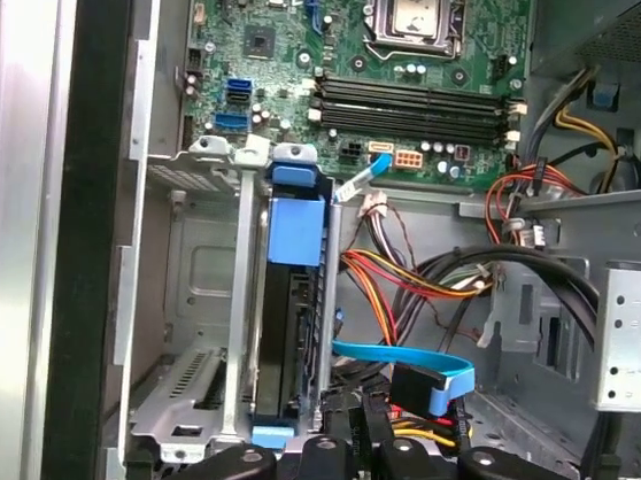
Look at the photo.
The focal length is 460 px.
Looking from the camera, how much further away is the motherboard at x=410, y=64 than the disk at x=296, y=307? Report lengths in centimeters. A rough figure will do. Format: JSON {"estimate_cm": 14}
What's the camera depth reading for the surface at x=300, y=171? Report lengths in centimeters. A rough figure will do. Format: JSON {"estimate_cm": 18}
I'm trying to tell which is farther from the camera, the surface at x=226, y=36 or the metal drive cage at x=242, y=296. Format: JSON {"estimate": "surface at x=226, y=36"}
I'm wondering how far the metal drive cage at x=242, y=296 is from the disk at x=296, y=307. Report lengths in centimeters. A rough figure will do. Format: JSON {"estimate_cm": 2}
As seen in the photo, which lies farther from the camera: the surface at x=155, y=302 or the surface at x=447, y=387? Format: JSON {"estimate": "surface at x=155, y=302"}
